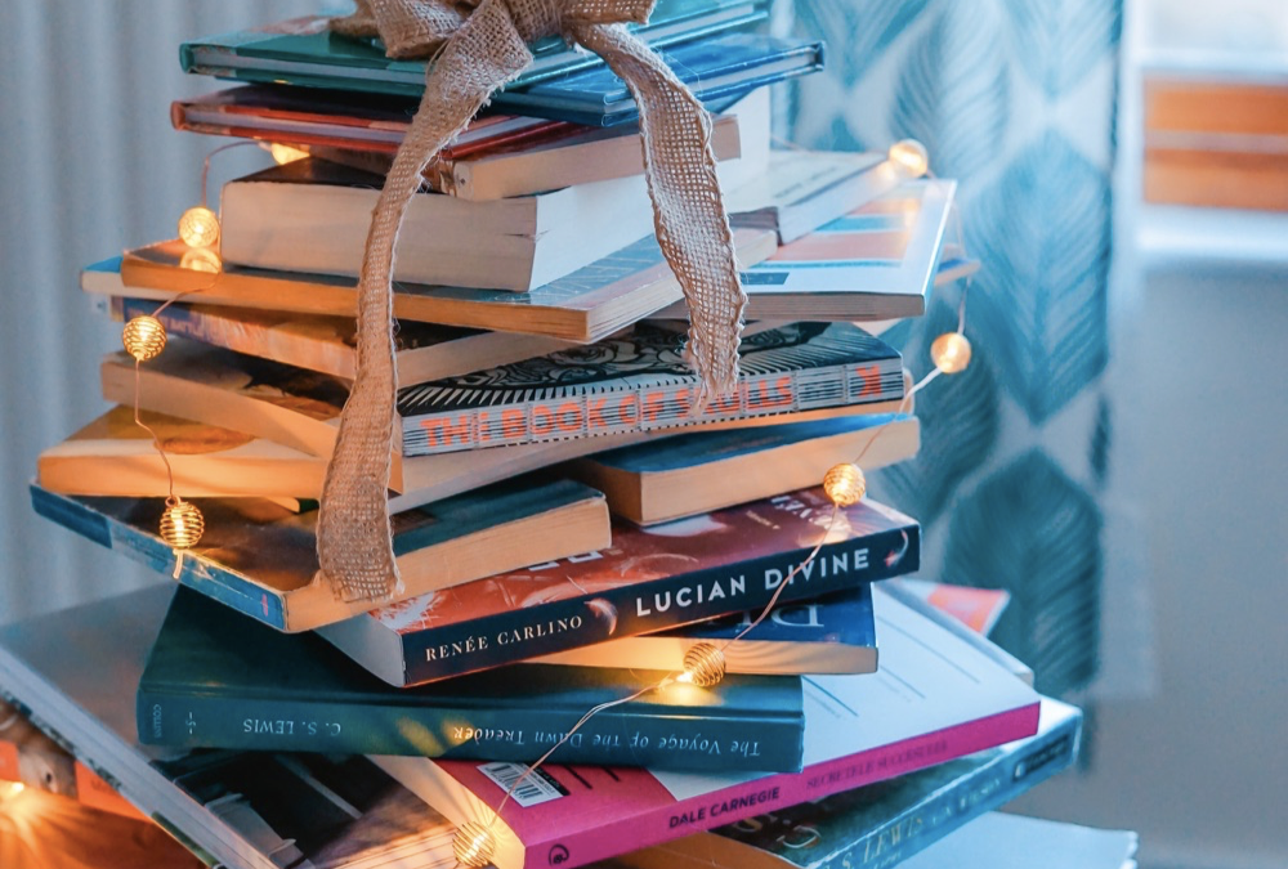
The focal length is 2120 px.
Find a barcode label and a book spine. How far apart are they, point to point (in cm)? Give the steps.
Barcode label: pixel (528, 787), depth ≈ 60.9 cm
Book spine: pixel (470, 733), depth ≈ 61.5 cm
Difference across the image ≈ 2.3 cm
Depth difference = 61.5 - 60.9 = 0.6 cm
Straight-line distance = √(difference across the image² + depth difference²) = √(2.3² + 0.6²) = 2.4 cm
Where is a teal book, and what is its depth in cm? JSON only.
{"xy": [446, 716], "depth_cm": 61.4}
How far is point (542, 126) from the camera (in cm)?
62.7
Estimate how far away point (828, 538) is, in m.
0.649
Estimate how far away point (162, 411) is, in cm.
69.6
